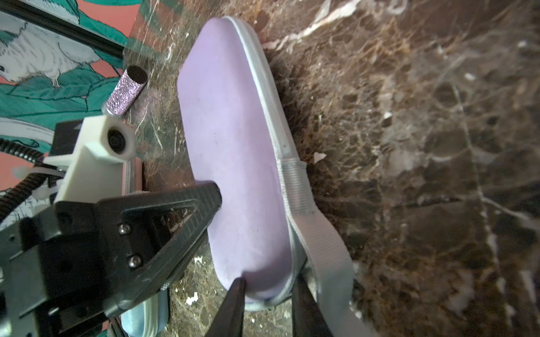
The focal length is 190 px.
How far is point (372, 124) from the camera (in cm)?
9.4
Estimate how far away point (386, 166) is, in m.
0.089
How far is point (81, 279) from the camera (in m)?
0.104
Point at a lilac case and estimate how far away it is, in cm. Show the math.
Position in the image: (227, 136)
Edges: (202, 28), (265, 299)
Apparent size = √((265 - 202)² + (299 - 28)²) = 278 px
Actual size ≈ 16.6 cm
Distance from the camera = focal length · actual size / apparent size = 190 · 16.6 / 278 = 11.3 cm
